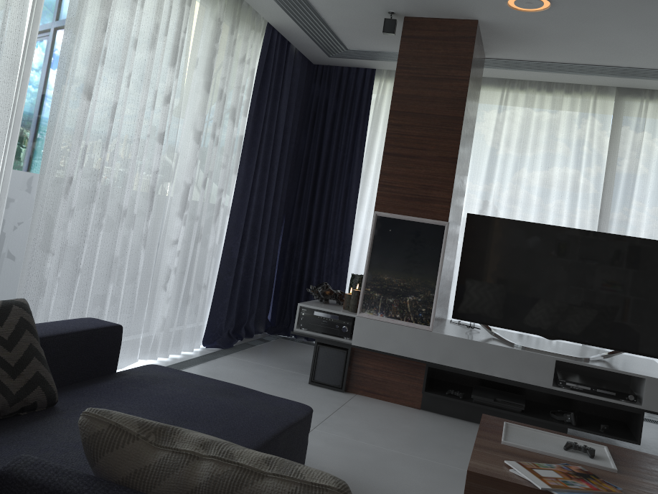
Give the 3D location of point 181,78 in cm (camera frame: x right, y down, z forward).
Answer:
(-93, -105, 389)

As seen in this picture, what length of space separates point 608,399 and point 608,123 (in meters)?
2.50

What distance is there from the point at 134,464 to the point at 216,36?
3582mm

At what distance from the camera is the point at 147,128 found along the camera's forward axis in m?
3.64

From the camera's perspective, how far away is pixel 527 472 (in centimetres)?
219

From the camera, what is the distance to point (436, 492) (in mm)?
2842

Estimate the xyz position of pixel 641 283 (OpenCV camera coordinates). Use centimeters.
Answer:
(190, 22, 391)

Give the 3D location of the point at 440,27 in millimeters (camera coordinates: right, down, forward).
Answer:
(750, -1464, 4138)

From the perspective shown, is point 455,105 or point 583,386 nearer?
point 583,386

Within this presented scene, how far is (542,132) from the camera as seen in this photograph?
541cm

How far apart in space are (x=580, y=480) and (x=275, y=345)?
3498mm

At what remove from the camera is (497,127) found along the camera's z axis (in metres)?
5.44

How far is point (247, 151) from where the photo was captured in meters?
4.97

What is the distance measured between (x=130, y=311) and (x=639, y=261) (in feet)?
10.1

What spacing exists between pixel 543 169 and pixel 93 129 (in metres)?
3.72

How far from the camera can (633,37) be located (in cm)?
397

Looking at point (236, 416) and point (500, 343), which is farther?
point (500, 343)

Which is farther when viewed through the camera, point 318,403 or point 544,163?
point 544,163

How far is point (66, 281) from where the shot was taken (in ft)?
10.7

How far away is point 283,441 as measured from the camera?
2378 millimetres

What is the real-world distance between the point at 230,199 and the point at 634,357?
10.1 feet

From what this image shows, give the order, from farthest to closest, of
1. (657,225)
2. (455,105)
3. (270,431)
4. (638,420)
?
(657,225) > (455,105) > (638,420) > (270,431)

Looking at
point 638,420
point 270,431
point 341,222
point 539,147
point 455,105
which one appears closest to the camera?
point 270,431
